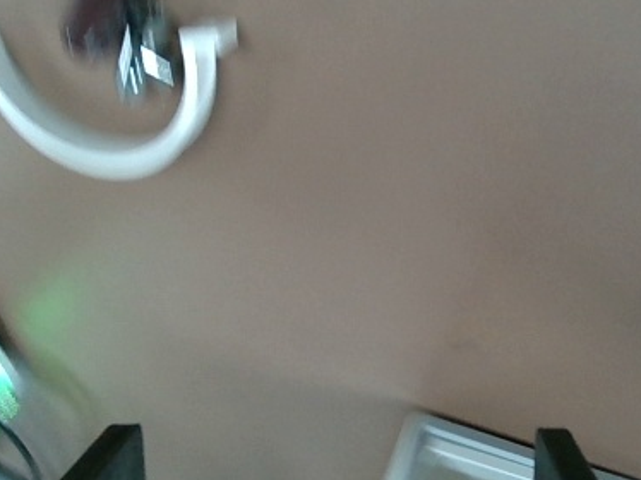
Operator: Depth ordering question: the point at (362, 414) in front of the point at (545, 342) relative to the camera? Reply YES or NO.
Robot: NO
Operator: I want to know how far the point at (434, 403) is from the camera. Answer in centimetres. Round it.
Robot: 53
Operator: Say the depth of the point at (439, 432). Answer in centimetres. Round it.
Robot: 52
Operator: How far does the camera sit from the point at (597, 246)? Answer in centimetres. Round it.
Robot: 41
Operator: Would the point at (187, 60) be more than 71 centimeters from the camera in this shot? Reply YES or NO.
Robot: NO
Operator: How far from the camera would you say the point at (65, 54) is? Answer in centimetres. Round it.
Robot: 44
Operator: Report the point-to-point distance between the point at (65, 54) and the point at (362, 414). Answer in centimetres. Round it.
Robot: 35
